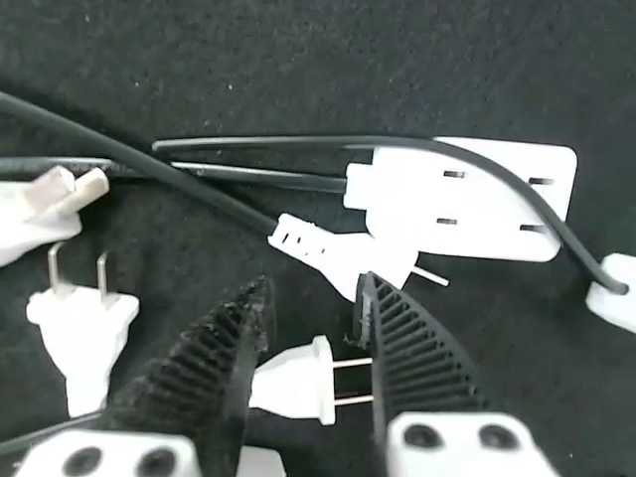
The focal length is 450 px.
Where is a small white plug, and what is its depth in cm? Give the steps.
Pixel: (292, 387)
Opposite edges: (306, 418), (323, 336)
Size in the image = √((323 − 306)² + (418 − 336)²) = 84 px
Physical size ≈ 2.3 cm
Depth = focal length × physical size ÷ size in the image = 450 × 2.3 ÷ 84 = 12.3 cm
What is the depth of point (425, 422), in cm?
7.9
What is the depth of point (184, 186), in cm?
12.1
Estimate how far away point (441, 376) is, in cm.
9.3
